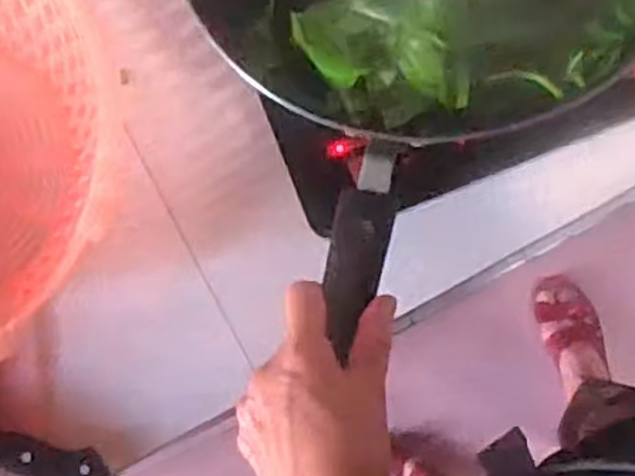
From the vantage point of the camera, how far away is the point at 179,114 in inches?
25.43

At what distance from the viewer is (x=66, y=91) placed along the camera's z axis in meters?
0.63

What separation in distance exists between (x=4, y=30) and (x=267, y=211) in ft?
0.77

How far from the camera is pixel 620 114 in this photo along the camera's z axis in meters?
0.58

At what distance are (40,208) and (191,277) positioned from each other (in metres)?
0.12

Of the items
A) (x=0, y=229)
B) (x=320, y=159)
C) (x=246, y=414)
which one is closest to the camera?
(x=246, y=414)

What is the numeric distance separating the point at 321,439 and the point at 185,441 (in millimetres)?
296

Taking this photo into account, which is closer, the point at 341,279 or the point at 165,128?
the point at 341,279

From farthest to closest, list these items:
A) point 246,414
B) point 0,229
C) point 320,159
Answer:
point 0,229, point 320,159, point 246,414

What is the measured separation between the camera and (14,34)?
2.071 ft

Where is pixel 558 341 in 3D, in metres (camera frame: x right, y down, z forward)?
(0.357, 0.154, 1.231)

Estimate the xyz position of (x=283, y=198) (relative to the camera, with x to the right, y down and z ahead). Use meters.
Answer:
(-0.026, -0.029, 0.635)

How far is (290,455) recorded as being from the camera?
40.2 centimetres

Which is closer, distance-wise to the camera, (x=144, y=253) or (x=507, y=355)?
(x=144, y=253)

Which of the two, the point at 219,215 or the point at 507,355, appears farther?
the point at 507,355

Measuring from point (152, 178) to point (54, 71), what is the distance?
105 mm

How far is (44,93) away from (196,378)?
24.3 cm

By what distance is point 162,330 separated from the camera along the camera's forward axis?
0.64m

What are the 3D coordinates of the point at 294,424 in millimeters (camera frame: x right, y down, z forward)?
(-11, 91, 405)

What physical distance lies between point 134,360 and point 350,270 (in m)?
0.24

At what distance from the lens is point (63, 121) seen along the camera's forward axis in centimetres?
63.3

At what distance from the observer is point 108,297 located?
62.8 cm

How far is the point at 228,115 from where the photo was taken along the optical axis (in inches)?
25.38
